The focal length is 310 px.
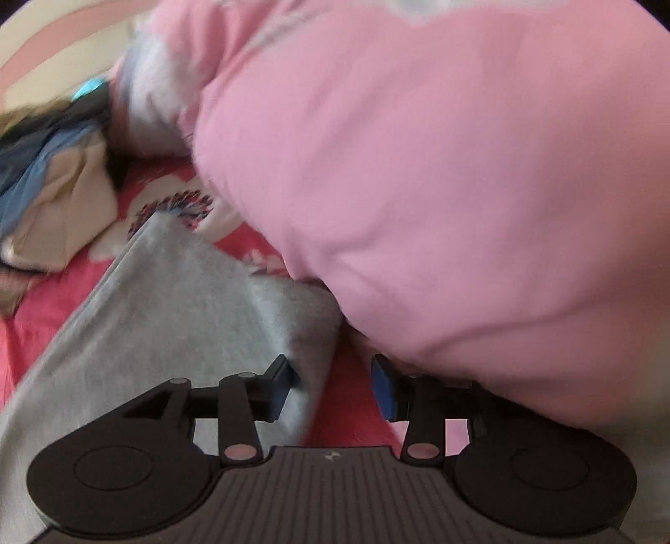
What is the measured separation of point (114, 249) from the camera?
32.3 cm

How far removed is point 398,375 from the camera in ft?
0.354

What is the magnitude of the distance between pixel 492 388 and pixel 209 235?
30.5 centimetres

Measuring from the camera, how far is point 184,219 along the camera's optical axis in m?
0.349

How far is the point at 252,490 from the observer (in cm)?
4.5

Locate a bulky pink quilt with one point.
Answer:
(418, 167)

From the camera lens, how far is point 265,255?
283mm

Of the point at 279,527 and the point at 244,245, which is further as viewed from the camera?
the point at 244,245

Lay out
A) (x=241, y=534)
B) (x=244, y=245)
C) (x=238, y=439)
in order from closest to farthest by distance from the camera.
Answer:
(x=241, y=534) < (x=238, y=439) < (x=244, y=245)

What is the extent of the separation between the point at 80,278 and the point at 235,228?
213 millimetres

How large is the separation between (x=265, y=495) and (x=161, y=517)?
19 mm

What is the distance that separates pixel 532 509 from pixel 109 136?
1.897 ft

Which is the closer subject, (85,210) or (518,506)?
(518,506)

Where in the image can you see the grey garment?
(176, 301)

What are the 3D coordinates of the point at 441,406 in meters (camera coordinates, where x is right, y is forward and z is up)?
(0.029, 0.076, -0.032)

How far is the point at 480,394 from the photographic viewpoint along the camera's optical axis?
0.080 m

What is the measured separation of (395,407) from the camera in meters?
0.090

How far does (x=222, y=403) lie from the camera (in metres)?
0.075

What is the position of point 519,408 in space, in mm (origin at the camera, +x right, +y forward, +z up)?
(54, 74, -35)
